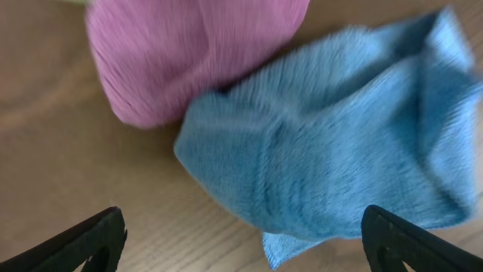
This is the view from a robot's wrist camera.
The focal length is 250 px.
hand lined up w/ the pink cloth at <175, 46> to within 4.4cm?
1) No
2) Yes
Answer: 1
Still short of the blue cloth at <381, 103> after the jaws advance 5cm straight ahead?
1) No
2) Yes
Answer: 2
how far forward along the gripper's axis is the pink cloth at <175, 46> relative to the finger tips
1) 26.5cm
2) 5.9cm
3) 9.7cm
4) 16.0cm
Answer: 3
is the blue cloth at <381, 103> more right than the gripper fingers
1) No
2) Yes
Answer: 2
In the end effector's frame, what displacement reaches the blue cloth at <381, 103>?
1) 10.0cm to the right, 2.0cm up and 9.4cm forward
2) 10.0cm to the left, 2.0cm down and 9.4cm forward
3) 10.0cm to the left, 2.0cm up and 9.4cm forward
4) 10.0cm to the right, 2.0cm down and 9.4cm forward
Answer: 1
